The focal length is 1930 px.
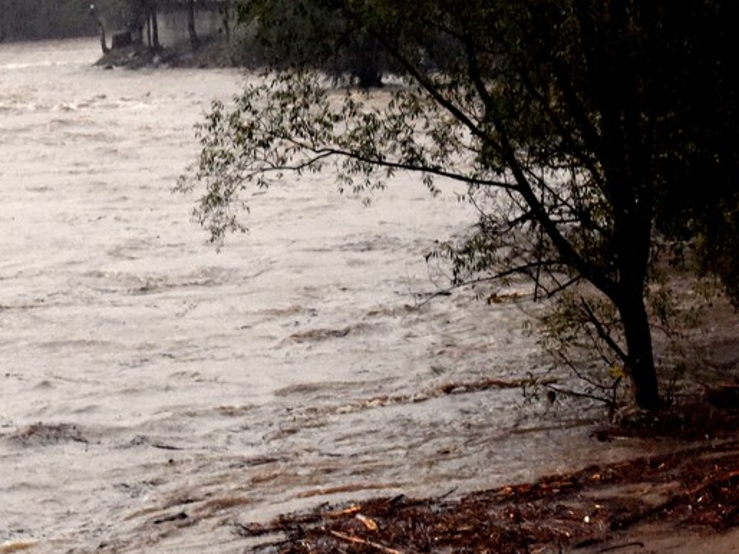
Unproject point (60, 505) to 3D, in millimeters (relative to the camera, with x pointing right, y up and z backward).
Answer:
(-2015, -1499, -12549)

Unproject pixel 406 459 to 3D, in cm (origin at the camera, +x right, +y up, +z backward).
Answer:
(25, -127, -1353)

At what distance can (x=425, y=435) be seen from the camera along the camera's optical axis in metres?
14.4

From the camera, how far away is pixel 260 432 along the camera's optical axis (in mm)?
14705

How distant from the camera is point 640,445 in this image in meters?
13.2

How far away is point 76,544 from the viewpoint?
1146 cm

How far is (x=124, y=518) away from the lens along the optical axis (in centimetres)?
1208

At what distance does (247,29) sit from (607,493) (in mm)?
52050

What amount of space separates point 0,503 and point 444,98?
4.29m

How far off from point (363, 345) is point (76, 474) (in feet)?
17.8

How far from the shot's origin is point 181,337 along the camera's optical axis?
19.1 m

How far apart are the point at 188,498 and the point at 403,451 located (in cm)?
192

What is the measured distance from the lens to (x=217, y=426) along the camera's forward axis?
590 inches

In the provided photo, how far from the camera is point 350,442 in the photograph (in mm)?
14232

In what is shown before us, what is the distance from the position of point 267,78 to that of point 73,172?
2349cm

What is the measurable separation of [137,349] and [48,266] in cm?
641

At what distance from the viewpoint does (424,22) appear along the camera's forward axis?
13673mm

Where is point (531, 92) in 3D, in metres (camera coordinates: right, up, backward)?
(1.12, 1.28, -13.53)
